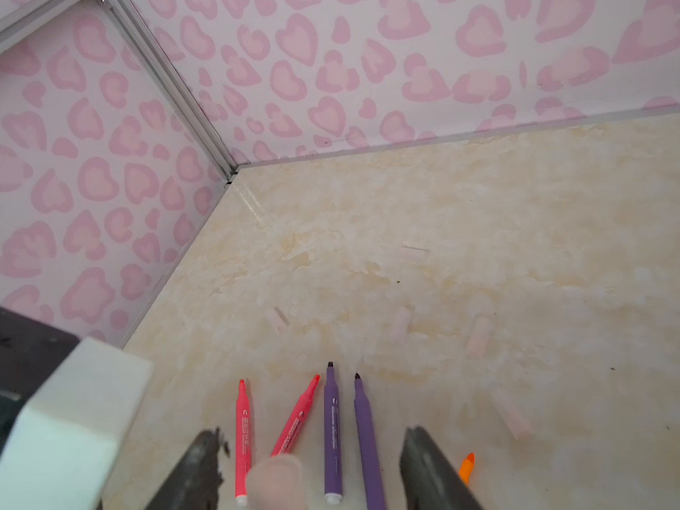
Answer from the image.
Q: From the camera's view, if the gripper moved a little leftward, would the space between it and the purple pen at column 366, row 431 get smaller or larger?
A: larger
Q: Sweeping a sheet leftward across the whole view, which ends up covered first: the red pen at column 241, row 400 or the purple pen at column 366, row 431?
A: the purple pen
